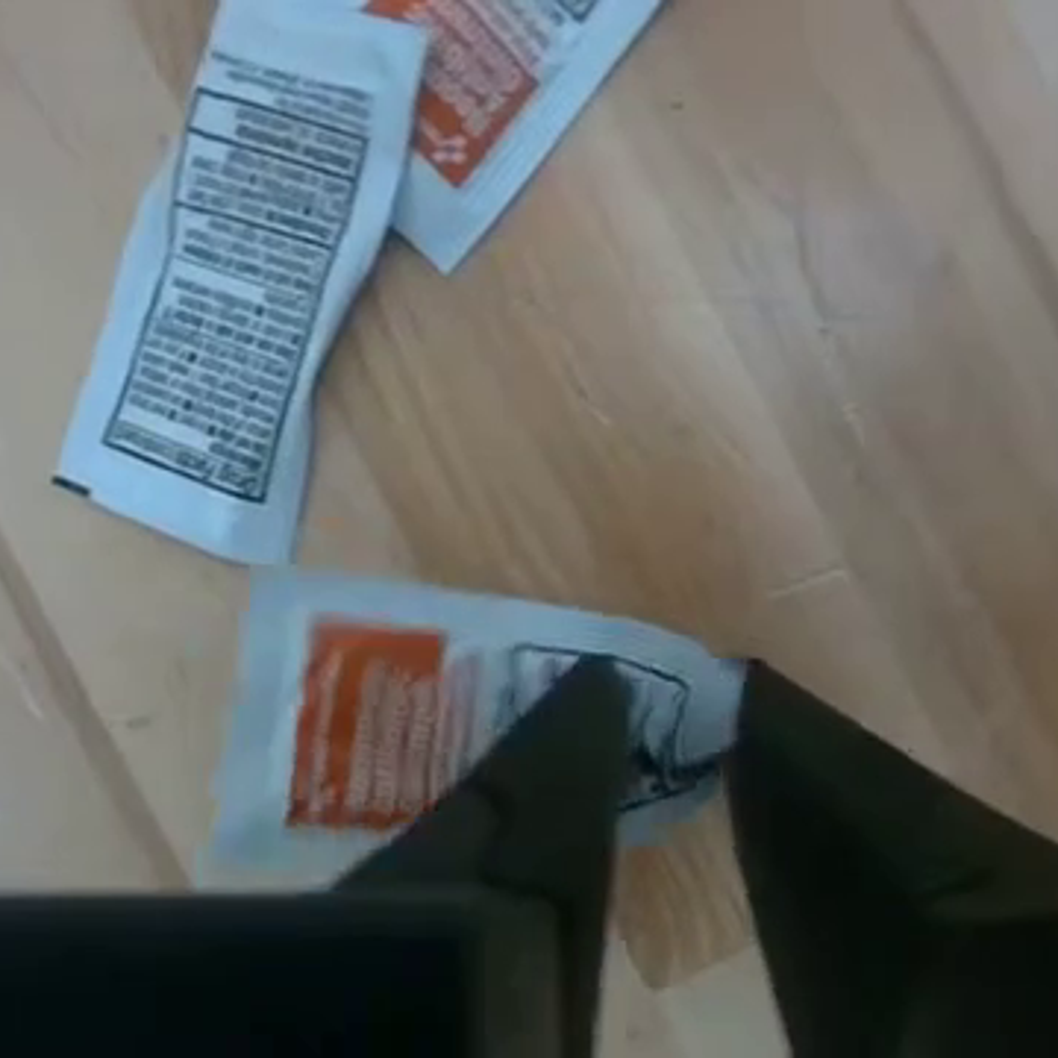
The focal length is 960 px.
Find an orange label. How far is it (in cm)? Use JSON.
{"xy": [477, 72], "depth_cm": 8.1}
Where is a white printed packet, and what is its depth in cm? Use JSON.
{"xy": [392, 671], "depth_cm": 8.2}
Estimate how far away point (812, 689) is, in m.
0.086
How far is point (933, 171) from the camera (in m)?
0.081
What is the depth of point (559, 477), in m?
0.085
